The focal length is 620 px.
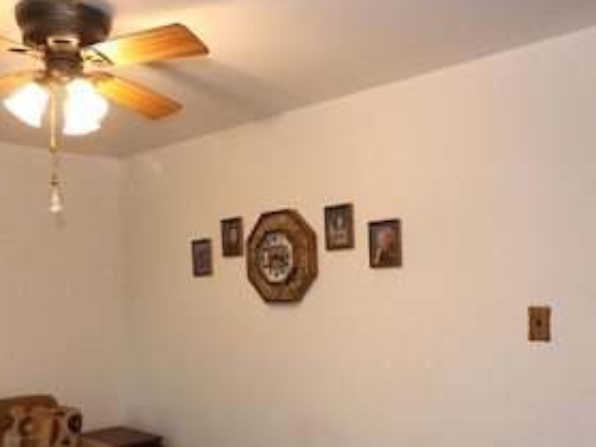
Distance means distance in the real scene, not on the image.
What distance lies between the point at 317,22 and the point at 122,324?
2719 mm

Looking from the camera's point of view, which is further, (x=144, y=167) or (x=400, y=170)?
(x=144, y=167)

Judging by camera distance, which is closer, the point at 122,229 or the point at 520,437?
the point at 520,437

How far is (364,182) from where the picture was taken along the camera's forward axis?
113 inches

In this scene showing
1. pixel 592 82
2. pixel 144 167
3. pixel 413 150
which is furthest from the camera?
pixel 144 167

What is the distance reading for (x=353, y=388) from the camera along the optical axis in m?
2.83

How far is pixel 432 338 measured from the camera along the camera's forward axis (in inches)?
101

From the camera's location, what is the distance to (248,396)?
3311 millimetres

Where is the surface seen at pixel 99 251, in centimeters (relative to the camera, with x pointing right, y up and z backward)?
(-132, -20, -409)

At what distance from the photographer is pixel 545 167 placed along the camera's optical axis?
2.32 metres

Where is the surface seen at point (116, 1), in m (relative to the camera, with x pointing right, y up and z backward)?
(-0.55, 0.65, -1.96)

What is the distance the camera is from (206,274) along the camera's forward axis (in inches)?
141

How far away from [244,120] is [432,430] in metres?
1.84

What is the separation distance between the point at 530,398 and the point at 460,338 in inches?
14.0

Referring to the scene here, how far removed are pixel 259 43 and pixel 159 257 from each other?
195cm

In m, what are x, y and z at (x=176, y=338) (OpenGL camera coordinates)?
(-0.76, -0.73, -3.77)

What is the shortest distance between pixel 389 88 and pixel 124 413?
2770 mm

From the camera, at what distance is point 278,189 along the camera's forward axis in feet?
10.6

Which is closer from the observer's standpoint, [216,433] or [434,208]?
[434,208]

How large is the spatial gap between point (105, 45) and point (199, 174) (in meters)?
1.83

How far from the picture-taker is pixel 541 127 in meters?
2.35

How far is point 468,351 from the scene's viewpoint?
2446 millimetres

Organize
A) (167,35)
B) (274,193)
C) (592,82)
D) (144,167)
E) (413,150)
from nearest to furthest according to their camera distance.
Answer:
(167,35) → (592,82) → (413,150) → (274,193) → (144,167)
